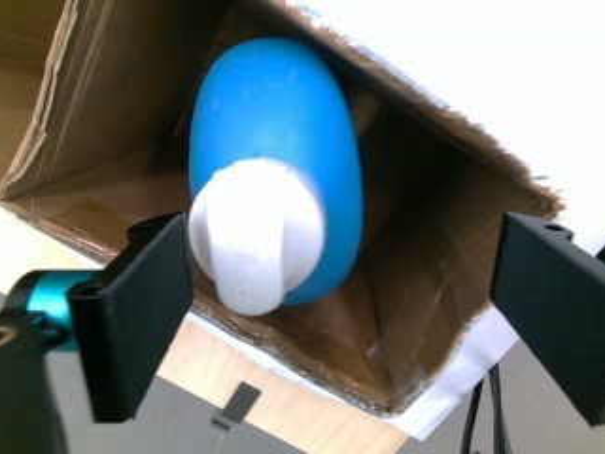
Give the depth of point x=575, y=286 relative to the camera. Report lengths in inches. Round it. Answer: approx. 3 in
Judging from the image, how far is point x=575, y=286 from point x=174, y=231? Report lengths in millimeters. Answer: approx. 81 mm
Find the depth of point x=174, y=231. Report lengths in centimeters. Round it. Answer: approx. 9 cm
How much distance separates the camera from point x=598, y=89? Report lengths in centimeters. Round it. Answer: approx. 26 cm
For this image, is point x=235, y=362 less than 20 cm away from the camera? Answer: no
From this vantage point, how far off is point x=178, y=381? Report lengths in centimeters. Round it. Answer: approx. 38 cm
